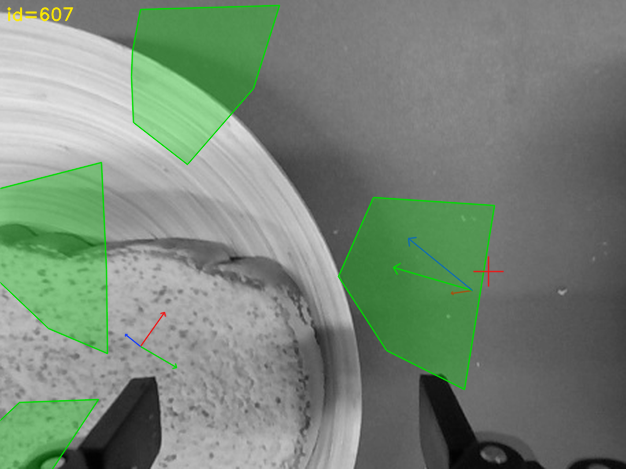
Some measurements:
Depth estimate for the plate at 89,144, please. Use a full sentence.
Along the camera's viewing axis, the plate at 89,144 is 21.7 cm out.
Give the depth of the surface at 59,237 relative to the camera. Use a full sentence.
Along the camera's viewing axis, the surface at 59,237 is 22.6 cm out.
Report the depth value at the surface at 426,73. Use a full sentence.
From the lens, the surface at 426,73 is about 22.9 cm away.
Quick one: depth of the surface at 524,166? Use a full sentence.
Along the camera's viewing axis, the surface at 524,166 is 23.5 cm out.
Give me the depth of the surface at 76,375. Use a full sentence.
From the lens, the surface at 76,375 is about 22.5 cm away.
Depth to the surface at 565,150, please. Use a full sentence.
In camera coordinates, the surface at 565,150 has a depth of 23.3 cm.
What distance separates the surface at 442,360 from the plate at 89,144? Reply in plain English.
Straight-line distance, the surface at 442,360 to the plate at 89,144: 18.4 cm.
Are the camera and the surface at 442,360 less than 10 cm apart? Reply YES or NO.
NO
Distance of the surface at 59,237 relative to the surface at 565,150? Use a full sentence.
Measured in 3D, the distance from the surface at 565,150 to the surface at 59,237 is 22.4 cm.
